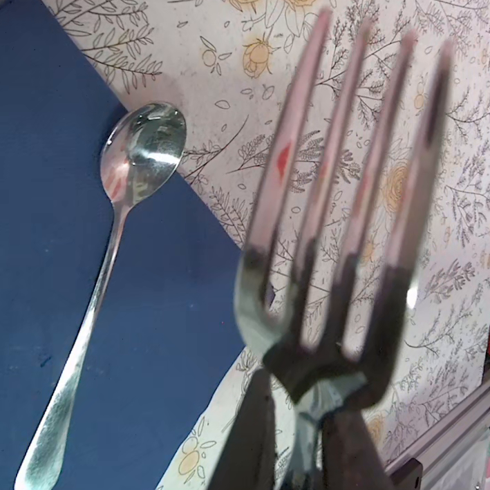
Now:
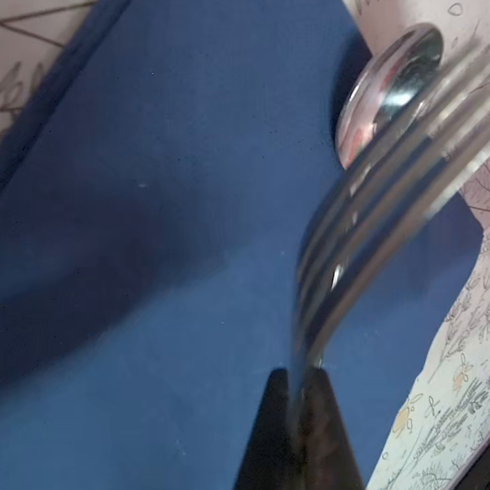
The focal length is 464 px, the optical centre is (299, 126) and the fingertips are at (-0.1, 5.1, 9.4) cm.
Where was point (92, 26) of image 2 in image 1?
out of view
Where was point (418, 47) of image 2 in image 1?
[160, 117]
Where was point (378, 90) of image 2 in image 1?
[127, 141]
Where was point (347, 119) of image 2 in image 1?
[106, 159]
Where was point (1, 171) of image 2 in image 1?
out of view
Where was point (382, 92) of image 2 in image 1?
[137, 146]
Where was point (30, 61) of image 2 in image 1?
out of view
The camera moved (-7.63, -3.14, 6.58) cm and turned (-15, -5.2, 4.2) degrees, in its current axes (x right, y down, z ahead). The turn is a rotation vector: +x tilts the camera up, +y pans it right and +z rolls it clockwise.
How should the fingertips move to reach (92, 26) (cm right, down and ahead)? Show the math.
Same point in image 1: out of view, so can't triangulate
Estimated depth ≈ 8.4 cm
Right of the camera = (x - centre x) · depth / focal length = (92 - 299) · 8.4 / 464 = -3.7 cm
Down from the camera = (y - centre y) · depth / focal length = (26 - 126) · 8.4 / 464 = -1.8 cm
Offset = (right, down, depth) - fingertips = (-3.7, -1.8, 8.4) - (-0.1, 5.1, 9.4) = (-3.6, -6.9, -1.0) cm
Is that point where the fingertips would close? no
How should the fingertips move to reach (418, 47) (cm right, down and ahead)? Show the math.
Same point in image 1: (160, 117)
Lens distortion: small
Without the rotation = (160, 117) rotated by (15, 5.2, -4.2) degrees = (196, 3)
Shift in x = 196 - 418 = -222 px
Pixels from centre = 196 - 299 = -103 px
Depth = (focal length · move right - pixels from centre · move ahead) / shift = (464 · (-7.63) - (-103) · 6.58) / (-222) = (-3540.32 - (-677.74)) / (-222) = -2862.58 / (-222) = 12.9 cm
Right of the camera = (x - centre x) · depth / focal length = (418 - 299) · 12.9 / 464 = 3.3 cm
Down from the camera = (y - centre y) · depth / focal length = (47 - 126) · 12.9 / 464 = -2.2 cm
Offset = (right, down, depth) - fingertips = (3.3, -2.2, 12.9) - (-0.1, 5.1, 9.4) = (3.4, -7.3, 3.5) cm
Is that point where the fingertips would close? no
